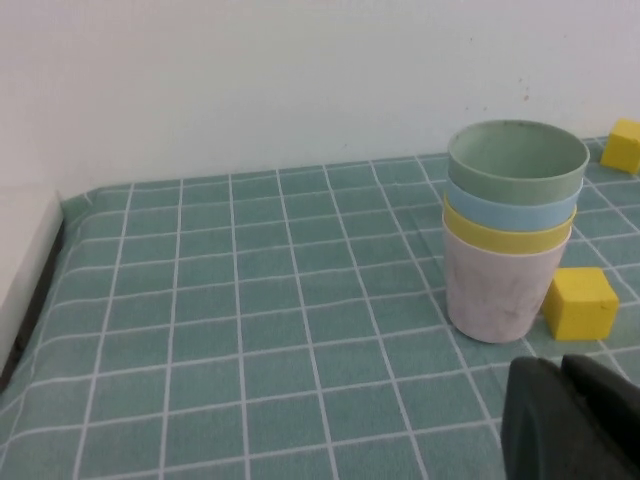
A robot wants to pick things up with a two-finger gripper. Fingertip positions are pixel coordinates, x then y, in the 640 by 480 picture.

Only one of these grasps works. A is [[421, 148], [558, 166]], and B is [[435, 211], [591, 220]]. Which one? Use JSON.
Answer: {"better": "B", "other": "slips"}

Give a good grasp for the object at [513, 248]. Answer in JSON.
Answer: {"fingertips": [[435, 180], [589, 197]]}

